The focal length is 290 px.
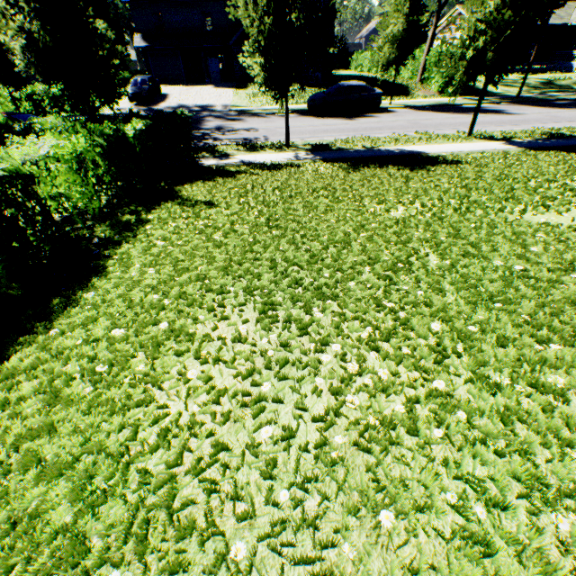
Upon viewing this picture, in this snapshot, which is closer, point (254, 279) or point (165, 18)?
point (254, 279)

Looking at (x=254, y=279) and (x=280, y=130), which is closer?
(x=254, y=279)

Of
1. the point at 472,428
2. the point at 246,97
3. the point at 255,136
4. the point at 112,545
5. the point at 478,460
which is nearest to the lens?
the point at 112,545

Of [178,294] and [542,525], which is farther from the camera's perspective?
[178,294]

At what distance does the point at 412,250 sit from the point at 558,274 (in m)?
1.60

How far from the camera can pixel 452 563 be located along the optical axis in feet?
4.33

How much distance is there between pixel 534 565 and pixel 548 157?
41.8 ft

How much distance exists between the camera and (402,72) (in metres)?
31.8

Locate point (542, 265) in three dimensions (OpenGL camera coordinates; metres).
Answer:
(3.13, 0.28, -3.54)

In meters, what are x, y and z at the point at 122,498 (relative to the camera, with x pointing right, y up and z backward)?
(-0.92, -1.16, -1.60)

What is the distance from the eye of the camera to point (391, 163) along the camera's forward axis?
9.78 m

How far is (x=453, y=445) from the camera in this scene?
177cm

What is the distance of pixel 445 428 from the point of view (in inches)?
73.4

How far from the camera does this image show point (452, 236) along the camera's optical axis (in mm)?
4379

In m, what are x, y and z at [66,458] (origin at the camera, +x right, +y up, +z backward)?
(-1.39, -1.07, -1.81)

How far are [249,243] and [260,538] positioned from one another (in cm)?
357

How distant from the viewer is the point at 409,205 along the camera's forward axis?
591 cm

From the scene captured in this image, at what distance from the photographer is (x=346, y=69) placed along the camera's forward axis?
5172cm

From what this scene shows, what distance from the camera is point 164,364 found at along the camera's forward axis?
243 cm

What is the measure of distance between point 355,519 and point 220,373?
1.34m

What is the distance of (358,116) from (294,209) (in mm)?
16394

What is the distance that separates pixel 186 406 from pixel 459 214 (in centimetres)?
537

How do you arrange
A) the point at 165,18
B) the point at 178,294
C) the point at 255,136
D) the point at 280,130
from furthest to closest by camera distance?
the point at 165,18 > the point at 280,130 > the point at 255,136 > the point at 178,294
